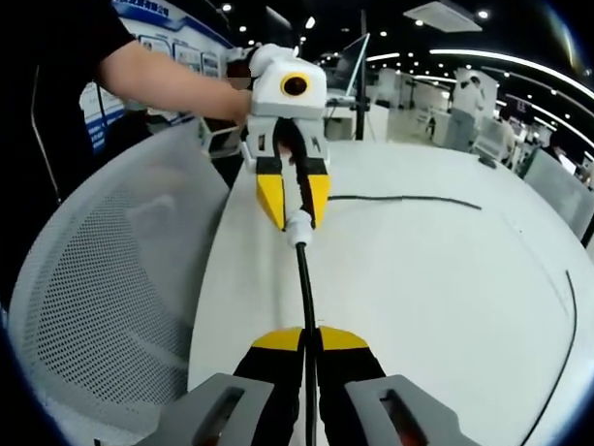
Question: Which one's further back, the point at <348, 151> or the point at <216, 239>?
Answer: the point at <348, 151>

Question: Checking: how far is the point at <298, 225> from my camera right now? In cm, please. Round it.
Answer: 16 cm

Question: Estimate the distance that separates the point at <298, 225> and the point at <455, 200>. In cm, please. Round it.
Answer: 38 cm

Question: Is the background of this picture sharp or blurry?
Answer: Blurry

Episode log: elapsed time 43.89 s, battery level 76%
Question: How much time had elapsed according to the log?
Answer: 43.89 seconds

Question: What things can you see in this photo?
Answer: A white table with black cables, two grippers with yellow-tipped fingers, a person's arm, a grey mesh chair, and an office with screens and ceiling lights behind.

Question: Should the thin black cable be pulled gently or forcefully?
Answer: Gently

